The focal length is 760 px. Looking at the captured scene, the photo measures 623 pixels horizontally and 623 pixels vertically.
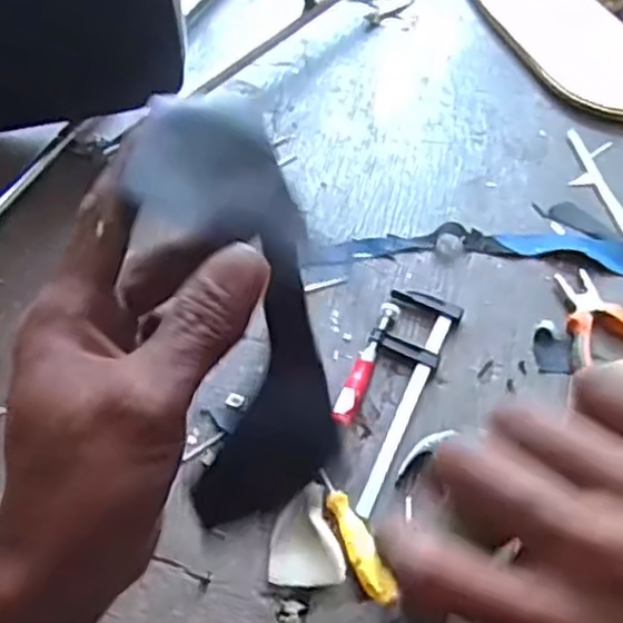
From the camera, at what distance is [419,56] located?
108.6 cm

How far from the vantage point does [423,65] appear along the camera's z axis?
107.8 centimetres

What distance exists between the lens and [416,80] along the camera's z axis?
1065 mm

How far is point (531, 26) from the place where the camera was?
43.41 inches

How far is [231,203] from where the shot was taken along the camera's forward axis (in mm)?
271

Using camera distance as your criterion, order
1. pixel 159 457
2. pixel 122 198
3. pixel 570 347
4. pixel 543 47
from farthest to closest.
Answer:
pixel 543 47, pixel 570 347, pixel 122 198, pixel 159 457

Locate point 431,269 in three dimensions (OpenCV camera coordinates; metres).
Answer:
(0.135, -0.048, 0.883)

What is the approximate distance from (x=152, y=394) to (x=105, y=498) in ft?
0.116

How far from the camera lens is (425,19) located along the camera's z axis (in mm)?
1112

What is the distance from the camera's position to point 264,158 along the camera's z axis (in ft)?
0.878

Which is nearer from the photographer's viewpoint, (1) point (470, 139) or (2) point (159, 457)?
(2) point (159, 457)

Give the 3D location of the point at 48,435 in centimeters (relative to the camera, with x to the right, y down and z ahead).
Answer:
(-8.1, 3.8, 22.8)

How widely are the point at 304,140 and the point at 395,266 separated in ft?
0.729

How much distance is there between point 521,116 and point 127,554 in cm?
91.1

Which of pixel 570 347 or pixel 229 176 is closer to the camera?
pixel 229 176

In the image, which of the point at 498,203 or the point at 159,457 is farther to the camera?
the point at 498,203

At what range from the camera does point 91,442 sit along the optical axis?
8.89 inches

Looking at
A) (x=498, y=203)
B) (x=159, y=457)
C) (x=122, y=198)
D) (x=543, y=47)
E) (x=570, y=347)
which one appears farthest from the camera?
(x=543, y=47)

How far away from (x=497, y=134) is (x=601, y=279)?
0.805 ft

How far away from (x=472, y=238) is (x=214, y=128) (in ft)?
2.214

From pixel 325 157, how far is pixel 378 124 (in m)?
0.099

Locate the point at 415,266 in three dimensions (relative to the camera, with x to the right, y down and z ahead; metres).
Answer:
(0.118, -0.052, 0.886)

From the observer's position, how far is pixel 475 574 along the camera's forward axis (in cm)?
22.4
